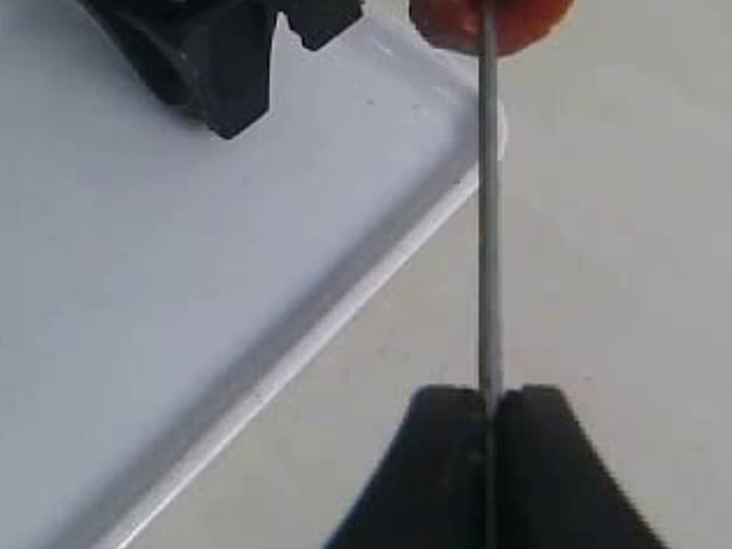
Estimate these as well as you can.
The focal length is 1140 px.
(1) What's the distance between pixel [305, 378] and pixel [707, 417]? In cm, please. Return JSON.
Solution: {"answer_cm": 13.1}
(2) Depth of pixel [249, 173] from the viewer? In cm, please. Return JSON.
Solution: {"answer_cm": 40.9}
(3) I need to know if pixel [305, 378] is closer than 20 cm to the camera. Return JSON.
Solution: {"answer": false}
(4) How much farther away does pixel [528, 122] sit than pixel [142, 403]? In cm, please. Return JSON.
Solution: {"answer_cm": 5.9}
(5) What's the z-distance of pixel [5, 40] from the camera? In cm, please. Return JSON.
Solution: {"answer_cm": 43.1}
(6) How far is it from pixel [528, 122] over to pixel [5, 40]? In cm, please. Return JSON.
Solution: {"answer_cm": 19.5}
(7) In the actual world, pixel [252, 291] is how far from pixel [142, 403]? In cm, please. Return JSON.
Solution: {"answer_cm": 4.9}
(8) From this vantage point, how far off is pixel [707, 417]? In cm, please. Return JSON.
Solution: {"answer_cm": 37.3}
